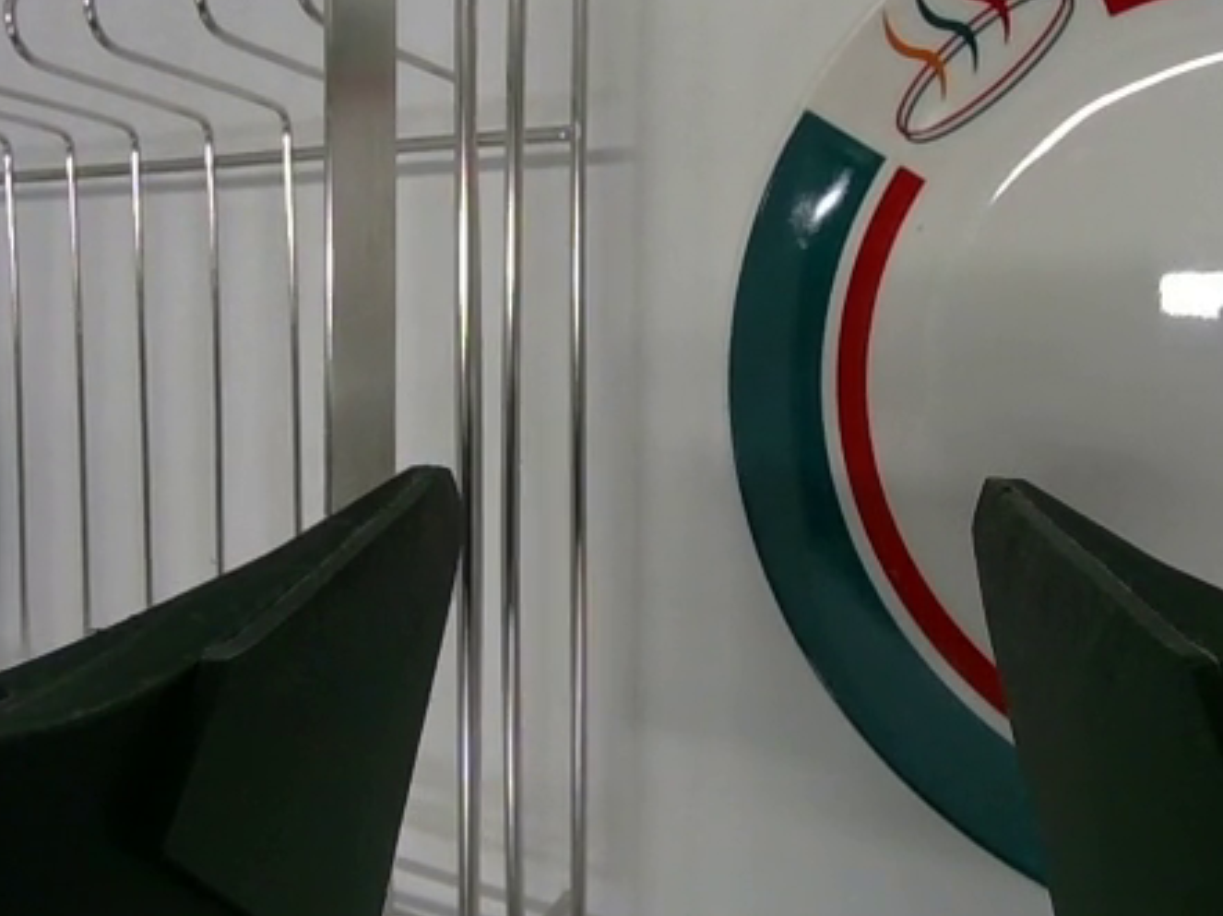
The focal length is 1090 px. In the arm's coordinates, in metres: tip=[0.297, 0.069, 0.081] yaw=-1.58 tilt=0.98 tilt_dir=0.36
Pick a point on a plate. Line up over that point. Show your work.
Plate: pixel (1180, 214)
Going straight down, the gripper lands at: (914, 466)
Error right in the picture ≈ 0.053 m
Error up in the picture ≈ 0.048 m
Picture right, in the arm's axes = (cos(yaw), sin(yaw)) = (cos(-1.58), sin(-1.58)) = (-0.009, -1.000)
Picture up, in the arm's axes = (-sin(yaw), cos(yaw)) = (1.000, -0.009)
Move = error right * picture right + error up * picture up = 0.053 * (-0.009, -1.000) + 0.048 * (1.000, -0.009) = (0.048, -0.053) m
Target = tip + move = (0.297, 0.069) + (0.048, -0.053) = (0.345, 0.016) m
Distance to move = sqrt(0.048^2 + (-0.053)^2) = 0.072 m
Already lined up (within 0.02 m)? 0.072 >= 0.02, so no
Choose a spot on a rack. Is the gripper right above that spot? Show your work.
Rack: pixel (134, 45)
Going straight down, the gripper lands at: (914, 466)
Error right in the picture ≈ -0.255 m
Error up in the picture ≈ 0.127 m
Picture right, in the arm's axes = (cos(yaw), sin(yaw)) = (cos(-1.58), sin(-1.58)) = (-0.009, -1.000)
Picture up, in the arm's axes = (-sin(yaw), cos(yaw)) = (1.000, -0.009)
Move = error right * picture right + error up * picture up = -0.255 * (-0.009, -1.000) + 0.127 * (1.000, -0.009) = (0.129, 0.254) m
Target = tip + move = (0.297, 0.069) + (0.129, 0.254) = (0.426, 0.323) m
Distance to move = sqrt(0.129^2 + 0.254^2) = 0.285 m
Lined up (within 0.02 m)? 0.285 >= 0.02, so no
